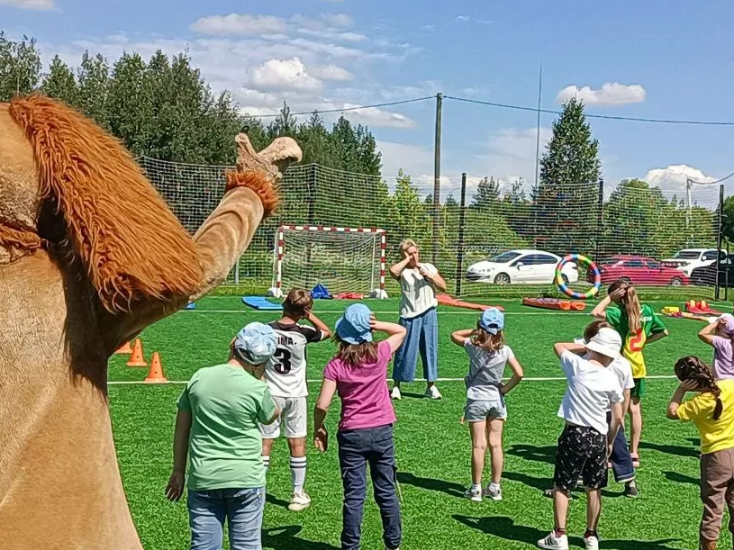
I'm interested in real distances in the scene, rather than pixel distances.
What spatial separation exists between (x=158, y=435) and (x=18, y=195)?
668 centimetres

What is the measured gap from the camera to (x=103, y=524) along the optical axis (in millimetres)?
2391

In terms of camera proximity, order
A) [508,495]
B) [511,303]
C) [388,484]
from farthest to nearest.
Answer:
[511,303] > [508,495] > [388,484]

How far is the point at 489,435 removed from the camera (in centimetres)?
688

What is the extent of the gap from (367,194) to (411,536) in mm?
21351

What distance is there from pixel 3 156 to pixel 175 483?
260 cm

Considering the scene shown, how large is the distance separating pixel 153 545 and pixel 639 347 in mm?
4540

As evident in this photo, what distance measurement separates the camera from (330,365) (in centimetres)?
577

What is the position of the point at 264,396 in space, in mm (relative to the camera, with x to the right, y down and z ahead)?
(-511, 610, 4455)

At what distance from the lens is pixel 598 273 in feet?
82.5

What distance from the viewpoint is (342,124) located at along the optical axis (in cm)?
5585

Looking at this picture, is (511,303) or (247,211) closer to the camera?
(247,211)

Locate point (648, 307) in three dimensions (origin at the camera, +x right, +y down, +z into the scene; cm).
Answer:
(275, 32, 837)

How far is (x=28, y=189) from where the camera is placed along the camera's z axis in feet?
7.81

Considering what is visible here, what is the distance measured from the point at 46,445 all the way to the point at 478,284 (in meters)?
24.9

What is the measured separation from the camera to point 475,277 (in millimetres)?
27321

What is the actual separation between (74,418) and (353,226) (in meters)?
24.6

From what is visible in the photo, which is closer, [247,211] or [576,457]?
[247,211]

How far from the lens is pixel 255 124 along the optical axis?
43.1 metres

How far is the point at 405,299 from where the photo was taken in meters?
10.7

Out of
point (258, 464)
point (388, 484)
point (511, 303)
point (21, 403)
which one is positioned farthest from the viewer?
point (511, 303)

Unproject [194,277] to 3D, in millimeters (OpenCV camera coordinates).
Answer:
(-475, 7, 2475)

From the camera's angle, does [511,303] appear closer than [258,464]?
No
